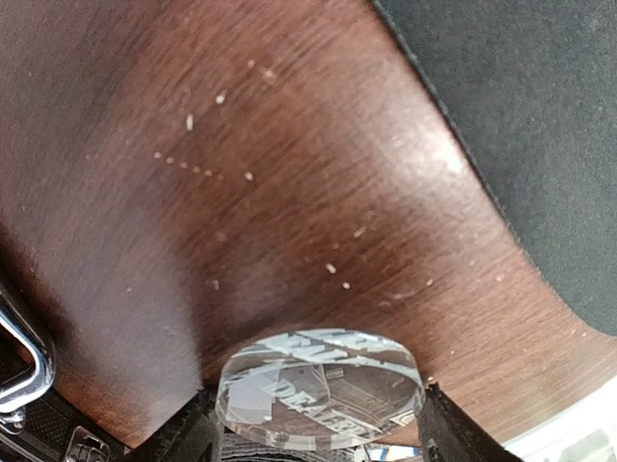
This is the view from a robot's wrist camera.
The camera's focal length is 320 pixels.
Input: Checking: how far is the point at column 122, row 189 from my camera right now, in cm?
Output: Around 5.2 centimeters.
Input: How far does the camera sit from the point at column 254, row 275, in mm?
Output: The camera is 64 millimeters from the point at column 254, row 275.
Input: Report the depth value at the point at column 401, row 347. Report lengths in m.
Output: The depth is 0.079 meters.
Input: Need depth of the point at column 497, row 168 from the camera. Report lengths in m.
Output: The point at column 497, row 168 sits about 0.051 meters away.
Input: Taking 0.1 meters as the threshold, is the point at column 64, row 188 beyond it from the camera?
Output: no
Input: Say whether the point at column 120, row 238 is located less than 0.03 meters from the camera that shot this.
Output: no
